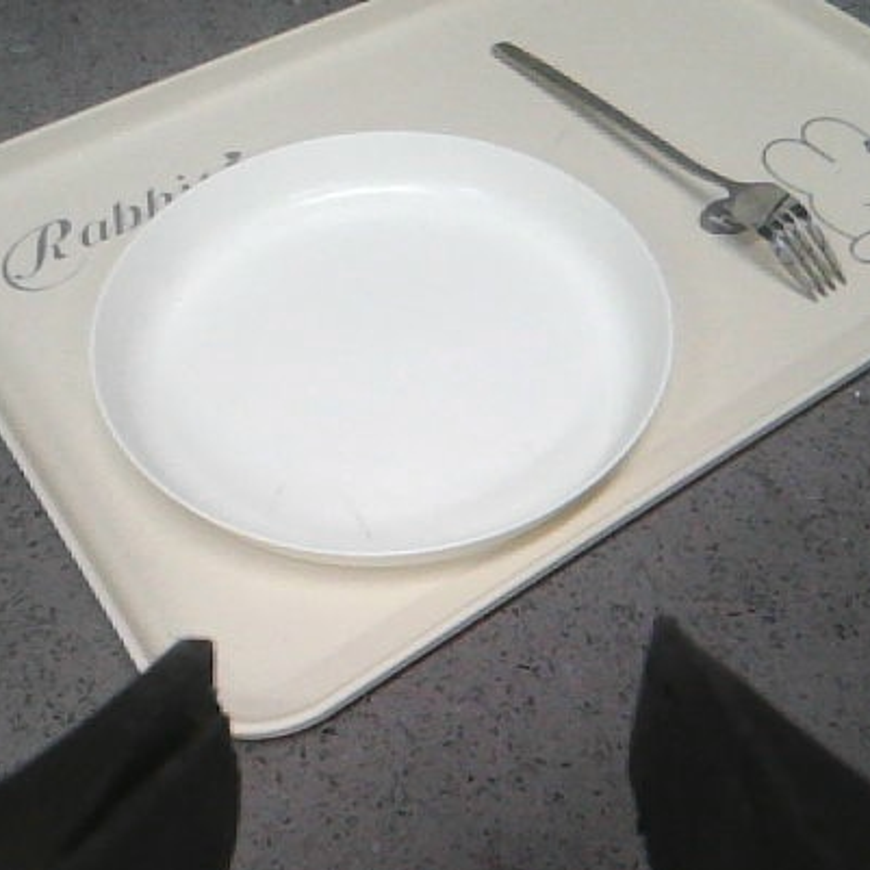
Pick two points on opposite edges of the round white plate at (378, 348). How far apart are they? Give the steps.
True size ≈ 18.1 cm
Edges: (92, 348), (671, 348)
Size in the image = 671 − 92 = 579 px
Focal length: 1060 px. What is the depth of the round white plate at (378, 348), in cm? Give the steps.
Depth = focal length × true size / size in the image = 1060 × 18.1 / 579 = 33.1 cm
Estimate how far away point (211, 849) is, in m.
0.104
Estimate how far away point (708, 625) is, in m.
0.295
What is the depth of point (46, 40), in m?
0.468
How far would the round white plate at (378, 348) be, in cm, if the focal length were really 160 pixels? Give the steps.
Depth = focal length × true size / size in the image = 160 × 18.1 / 579 = 5.0 cm
